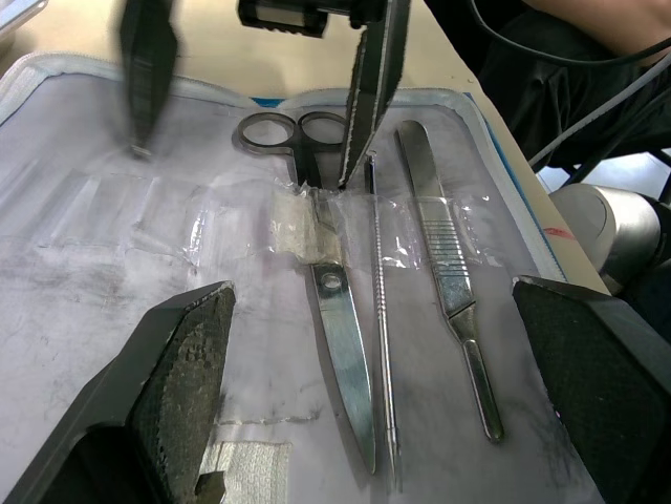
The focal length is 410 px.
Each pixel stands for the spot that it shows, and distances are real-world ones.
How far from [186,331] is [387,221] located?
0.250 ft

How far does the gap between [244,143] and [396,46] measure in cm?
6.3

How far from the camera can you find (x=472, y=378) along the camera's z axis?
9.7 centimetres

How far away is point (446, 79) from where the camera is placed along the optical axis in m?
0.202

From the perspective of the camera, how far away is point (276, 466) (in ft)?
0.271

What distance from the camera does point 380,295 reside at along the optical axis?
0.111m

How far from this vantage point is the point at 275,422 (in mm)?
89

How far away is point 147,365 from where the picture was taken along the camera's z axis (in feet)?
0.201

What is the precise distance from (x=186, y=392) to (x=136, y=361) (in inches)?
0.45

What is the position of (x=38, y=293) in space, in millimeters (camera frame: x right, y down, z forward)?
(-74, 11, 101)

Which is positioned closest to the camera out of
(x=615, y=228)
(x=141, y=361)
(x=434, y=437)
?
(x=141, y=361)

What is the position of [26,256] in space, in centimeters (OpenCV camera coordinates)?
(-8.1, 0.2, 10.7)

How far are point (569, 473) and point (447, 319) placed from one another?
0.135ft

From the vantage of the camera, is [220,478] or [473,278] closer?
[220,478]

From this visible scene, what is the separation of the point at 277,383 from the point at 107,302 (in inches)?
1.90

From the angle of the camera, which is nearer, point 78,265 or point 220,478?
point 220,478

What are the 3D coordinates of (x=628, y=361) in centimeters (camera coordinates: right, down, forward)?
(4.5, 1.7, 6.3)

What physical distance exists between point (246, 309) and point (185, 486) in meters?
0.045

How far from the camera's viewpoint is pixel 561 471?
0.273 ft

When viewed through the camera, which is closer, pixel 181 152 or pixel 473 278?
pixel 473 278

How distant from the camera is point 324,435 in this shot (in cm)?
8.8

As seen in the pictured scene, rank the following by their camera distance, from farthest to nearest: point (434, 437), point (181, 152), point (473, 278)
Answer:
point (181, 152), point (473, 278), point (434, 437)

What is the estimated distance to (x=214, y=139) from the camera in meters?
0.155
